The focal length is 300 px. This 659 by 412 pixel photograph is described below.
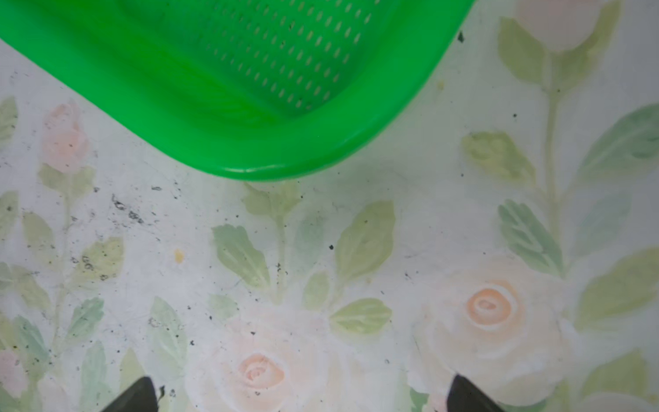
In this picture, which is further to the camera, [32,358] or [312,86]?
[32,358]

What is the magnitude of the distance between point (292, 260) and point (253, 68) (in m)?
0.122

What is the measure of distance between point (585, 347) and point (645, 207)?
77 millimetres

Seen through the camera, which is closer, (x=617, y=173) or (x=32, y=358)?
(x=617, y=173)

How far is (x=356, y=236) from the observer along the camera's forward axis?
0.617ft

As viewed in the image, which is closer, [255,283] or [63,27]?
[63,27]

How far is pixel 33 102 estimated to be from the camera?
21.3 centimetres

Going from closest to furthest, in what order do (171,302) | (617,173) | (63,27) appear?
1. (63,27)
2. (617,173)
3. (171,302)

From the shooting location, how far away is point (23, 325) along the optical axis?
21.3 centimetres

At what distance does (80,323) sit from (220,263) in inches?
5.05

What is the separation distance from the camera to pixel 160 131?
0.326ft

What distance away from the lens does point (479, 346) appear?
18.0cm

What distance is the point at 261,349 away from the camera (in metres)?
0.193

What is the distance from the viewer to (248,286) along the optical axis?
0.638 feet

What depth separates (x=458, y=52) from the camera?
184 millimetres

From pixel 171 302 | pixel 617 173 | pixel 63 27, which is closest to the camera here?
pixel 63 27

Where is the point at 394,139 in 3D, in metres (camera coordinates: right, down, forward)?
(0.038, -0.037, 0.187)

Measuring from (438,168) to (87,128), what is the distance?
25.0 centimetres

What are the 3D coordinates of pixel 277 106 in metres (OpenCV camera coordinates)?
(-0.035, -0.060, 0.193)

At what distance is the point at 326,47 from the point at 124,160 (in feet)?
0.528

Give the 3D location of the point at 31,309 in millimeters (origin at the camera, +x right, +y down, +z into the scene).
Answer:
(-242, 78, 212)

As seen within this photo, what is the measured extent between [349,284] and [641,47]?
194 mm

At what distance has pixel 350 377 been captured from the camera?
18.7cm
